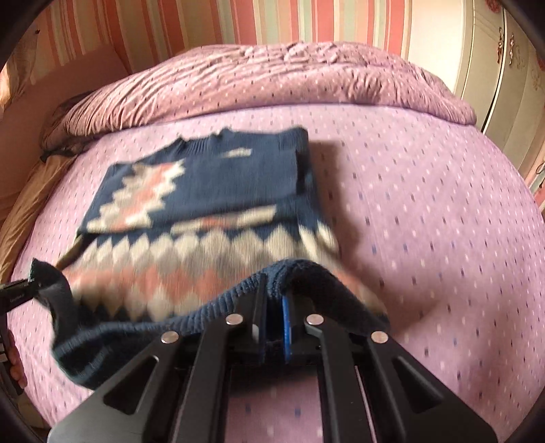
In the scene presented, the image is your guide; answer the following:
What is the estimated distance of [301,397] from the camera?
0.537 ft

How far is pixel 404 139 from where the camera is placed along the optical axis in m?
0.422

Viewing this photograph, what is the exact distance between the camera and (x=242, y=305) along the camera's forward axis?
90 mm

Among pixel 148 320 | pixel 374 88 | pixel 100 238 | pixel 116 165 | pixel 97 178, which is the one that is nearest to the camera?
pixel 148 320

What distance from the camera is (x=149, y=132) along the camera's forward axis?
549mm

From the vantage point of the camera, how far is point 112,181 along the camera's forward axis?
34.7cm

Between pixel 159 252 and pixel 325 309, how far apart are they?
0.247 meters

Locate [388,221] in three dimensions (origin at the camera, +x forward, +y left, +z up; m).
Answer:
(0.292, -0.180, 0.005)

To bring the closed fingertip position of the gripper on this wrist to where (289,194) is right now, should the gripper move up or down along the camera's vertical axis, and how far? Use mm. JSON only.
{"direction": "up", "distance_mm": 77}

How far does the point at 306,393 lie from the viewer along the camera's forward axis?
16.6cm

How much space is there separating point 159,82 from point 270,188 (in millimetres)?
618

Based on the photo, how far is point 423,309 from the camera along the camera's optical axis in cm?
20.5

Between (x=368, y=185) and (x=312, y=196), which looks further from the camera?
(x=368, y=185)

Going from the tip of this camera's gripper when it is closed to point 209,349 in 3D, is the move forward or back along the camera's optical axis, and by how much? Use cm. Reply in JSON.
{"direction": "back", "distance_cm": 7.1}

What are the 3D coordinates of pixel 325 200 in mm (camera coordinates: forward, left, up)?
(326, -83, 38)

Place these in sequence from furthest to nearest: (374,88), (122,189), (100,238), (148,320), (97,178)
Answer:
1. (374,88)
2. (97,178)
3. (122,189)
4. (100,238)
5. (148,320)

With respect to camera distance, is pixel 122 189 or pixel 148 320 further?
pixel 122 189

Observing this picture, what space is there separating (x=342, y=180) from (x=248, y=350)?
338mm

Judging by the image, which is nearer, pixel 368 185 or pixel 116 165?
pixel 368 185

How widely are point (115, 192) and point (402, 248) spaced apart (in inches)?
20.32

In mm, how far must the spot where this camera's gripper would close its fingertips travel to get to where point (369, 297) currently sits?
129

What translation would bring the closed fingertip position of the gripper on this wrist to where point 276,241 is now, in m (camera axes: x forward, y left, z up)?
(0.144, -0.004, 0.015)

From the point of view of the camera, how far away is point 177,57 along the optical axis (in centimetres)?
71.5

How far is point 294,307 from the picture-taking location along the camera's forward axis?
88 mm

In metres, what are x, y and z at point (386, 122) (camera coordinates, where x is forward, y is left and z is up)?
(0.472, -0.314, 0.281)

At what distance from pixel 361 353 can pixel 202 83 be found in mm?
700

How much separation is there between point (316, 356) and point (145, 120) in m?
0.793
